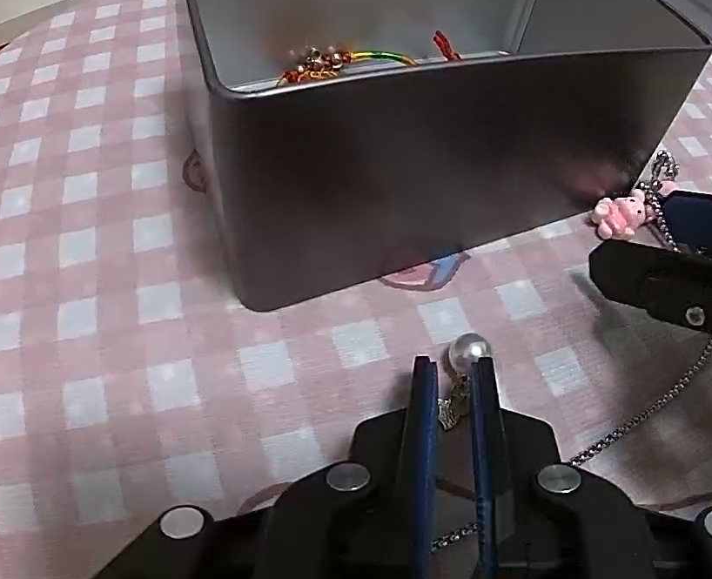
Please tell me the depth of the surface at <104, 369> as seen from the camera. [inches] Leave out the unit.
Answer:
4.9
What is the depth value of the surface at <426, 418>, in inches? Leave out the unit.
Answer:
3.8
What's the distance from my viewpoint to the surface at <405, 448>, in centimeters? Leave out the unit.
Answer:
9.0
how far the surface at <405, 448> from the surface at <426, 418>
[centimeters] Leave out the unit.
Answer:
1.0
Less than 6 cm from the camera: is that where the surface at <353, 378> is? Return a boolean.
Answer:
False
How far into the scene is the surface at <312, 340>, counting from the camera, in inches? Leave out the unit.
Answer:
5.3
